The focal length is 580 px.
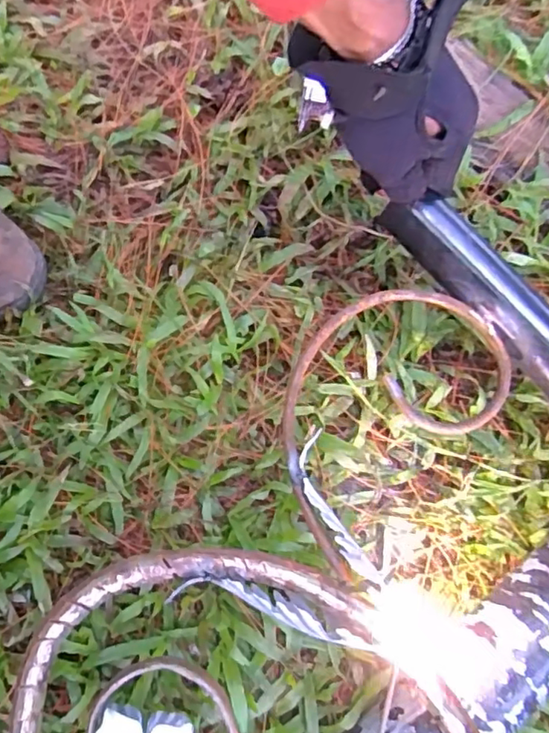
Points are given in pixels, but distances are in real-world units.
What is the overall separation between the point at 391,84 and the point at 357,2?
1.82 inches

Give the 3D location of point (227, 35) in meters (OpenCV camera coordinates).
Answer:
(-0.050, -0.328, 0.612)

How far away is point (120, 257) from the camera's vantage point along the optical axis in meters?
0.553

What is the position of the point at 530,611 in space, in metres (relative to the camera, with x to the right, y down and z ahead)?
(0.185, 0.180, 0.433)

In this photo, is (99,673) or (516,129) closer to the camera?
(99,673)

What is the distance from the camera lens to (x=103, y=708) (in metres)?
0.337

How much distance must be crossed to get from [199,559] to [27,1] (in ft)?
1.938

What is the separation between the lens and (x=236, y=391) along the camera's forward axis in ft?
1.703

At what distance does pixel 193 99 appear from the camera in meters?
0.595

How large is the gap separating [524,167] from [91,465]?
47.1cm

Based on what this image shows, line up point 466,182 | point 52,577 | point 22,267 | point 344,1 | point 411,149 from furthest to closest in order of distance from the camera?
point 466,182 → point 22,267 → point 52,577 → point 411,149 → point 344,1

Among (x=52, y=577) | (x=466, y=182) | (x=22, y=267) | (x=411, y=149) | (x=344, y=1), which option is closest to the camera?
(x=344, y=1)

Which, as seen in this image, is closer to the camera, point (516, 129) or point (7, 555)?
point (7, 555)

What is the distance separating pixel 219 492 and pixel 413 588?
173 mm

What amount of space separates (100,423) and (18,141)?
0.981ft

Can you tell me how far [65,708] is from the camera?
0.414 metres

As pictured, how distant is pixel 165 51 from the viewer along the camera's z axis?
0.604 metres

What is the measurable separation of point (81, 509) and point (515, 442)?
1.200ft

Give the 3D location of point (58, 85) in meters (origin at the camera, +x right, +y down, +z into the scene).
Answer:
(-0.211, -0.270, 0.571)

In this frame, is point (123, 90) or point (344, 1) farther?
point (123, 90)

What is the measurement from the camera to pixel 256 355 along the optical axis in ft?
1.754

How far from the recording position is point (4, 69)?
582 mm

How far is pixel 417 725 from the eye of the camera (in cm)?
39.8
